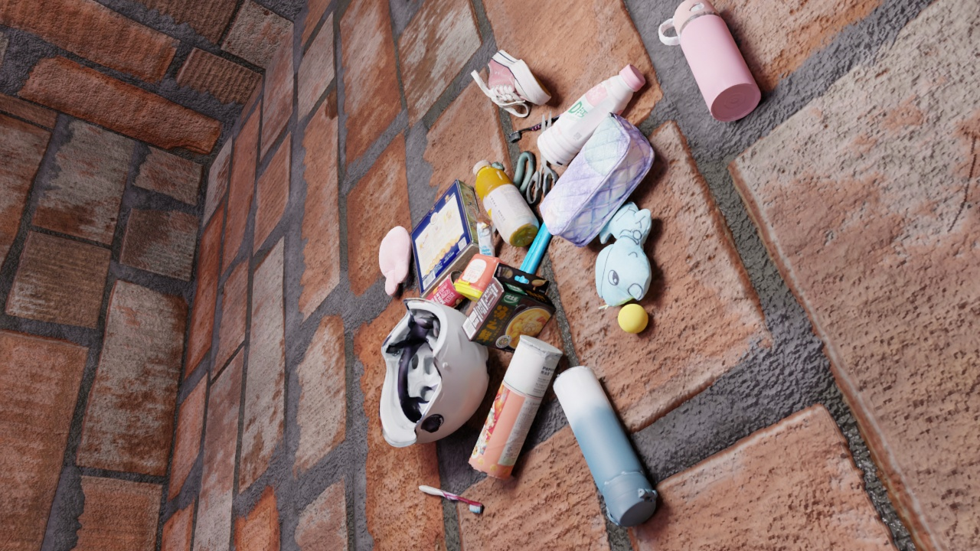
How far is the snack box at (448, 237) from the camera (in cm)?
141.6
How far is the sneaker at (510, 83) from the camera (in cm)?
133.0
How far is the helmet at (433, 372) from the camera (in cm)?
120.9
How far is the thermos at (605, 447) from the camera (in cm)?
92.7
